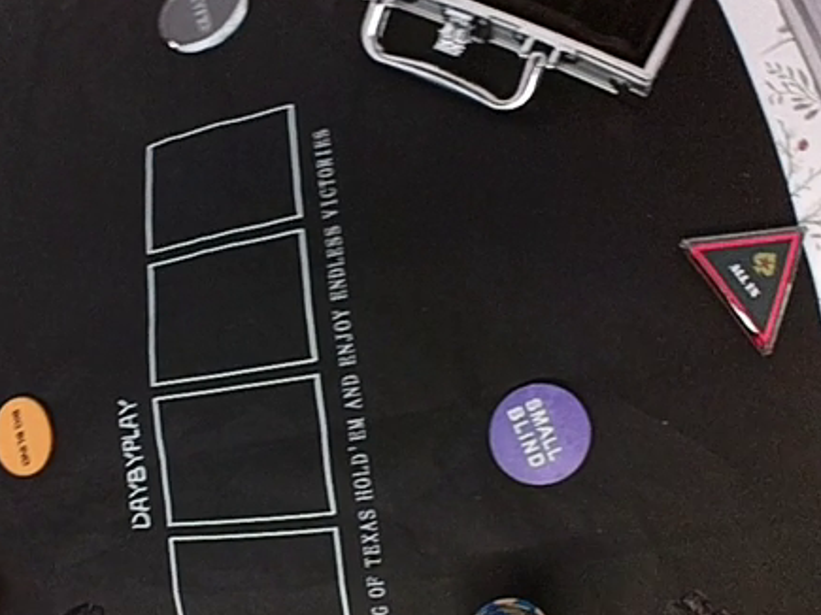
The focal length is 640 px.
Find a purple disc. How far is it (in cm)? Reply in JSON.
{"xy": [540, 432], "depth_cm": 28.6}
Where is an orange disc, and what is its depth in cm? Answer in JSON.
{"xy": [21, 423], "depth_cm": 35.2}
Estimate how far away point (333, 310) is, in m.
0.322
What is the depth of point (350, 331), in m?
0.318
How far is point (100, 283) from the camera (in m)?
0.358
